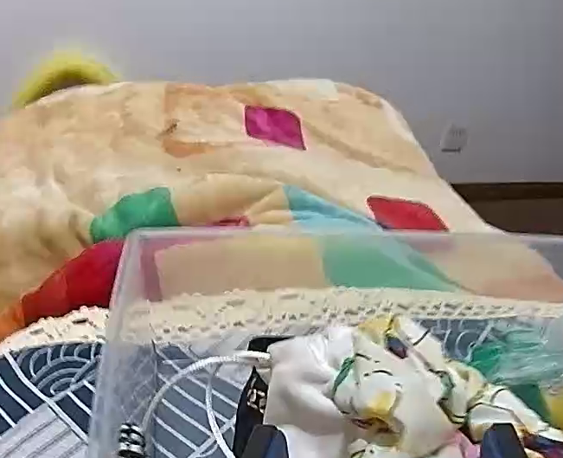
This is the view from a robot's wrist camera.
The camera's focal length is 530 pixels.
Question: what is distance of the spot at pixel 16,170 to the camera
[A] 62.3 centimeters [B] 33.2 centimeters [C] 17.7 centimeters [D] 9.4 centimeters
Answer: A

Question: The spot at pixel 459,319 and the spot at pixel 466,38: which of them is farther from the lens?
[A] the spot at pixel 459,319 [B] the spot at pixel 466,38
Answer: B

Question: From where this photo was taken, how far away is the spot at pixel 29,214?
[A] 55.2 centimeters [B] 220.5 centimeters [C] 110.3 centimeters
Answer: A

